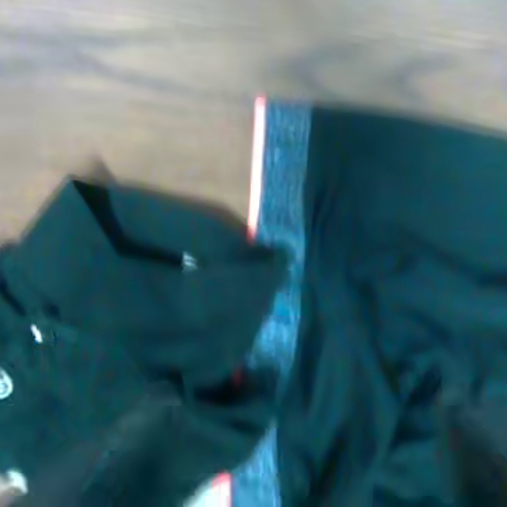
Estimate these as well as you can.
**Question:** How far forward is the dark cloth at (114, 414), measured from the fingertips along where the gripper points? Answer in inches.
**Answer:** Approx. 5 inches

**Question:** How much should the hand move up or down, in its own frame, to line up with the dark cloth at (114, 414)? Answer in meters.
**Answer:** Down by 0.13 meters

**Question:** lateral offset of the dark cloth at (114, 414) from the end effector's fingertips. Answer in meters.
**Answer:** Left by 0.12 meters

